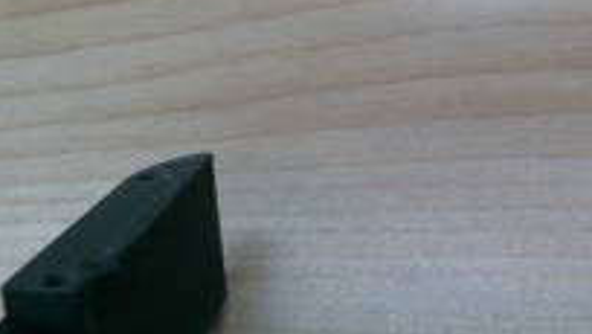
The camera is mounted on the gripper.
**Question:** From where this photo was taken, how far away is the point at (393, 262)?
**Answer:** 0.103m

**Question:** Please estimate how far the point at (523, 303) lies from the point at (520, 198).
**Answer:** 0.018m

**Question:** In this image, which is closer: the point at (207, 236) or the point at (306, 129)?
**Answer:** the point at (207, 236)

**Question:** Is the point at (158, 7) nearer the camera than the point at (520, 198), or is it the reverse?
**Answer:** the point at (520, 198)

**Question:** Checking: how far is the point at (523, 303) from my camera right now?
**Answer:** 0.096m

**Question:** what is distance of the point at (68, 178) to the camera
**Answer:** 0.121m

